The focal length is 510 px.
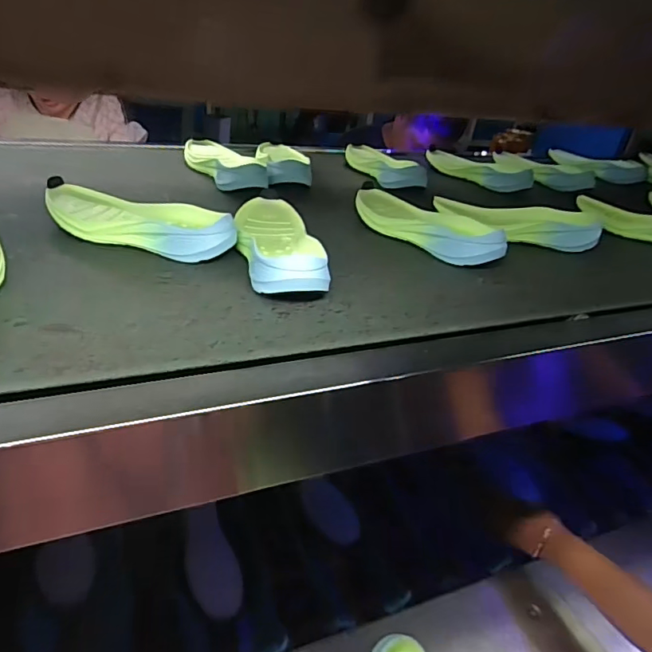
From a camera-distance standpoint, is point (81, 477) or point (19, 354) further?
point (81, 477)

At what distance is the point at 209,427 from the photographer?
0.781 m

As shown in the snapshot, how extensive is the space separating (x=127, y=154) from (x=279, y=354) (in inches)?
23.70

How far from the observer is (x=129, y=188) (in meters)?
0.735

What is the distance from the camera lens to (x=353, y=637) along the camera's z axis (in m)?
0.650

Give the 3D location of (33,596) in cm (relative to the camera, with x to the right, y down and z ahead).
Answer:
(-37.0, 34.2, 63.3)

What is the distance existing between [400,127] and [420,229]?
40.24 inches

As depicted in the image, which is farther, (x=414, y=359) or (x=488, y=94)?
(x=414, y=359)

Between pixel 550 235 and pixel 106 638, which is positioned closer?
pixel 106 638

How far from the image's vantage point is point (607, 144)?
1.682m

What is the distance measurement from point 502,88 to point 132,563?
742 millimetres

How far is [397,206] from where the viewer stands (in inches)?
29.89

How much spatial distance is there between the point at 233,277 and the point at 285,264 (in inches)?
2.66

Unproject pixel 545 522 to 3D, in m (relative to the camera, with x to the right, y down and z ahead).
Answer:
(0.306, 0.275, 0.747)

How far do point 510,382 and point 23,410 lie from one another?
834 mm

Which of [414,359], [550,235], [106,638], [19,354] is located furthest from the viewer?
[550,235]

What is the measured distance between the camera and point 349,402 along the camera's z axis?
80.6cm

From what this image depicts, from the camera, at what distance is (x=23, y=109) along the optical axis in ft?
4.299

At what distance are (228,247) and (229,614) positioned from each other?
49.7cm

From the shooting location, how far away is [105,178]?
0.752 meters

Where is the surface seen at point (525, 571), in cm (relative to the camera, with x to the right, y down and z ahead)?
(29.6, 36.6, 79.4)

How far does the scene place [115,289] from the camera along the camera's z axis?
48.9 cm

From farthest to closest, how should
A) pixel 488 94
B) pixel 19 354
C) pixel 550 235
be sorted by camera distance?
pixel 550 235 → pixel 19 354 → pixel 488 94
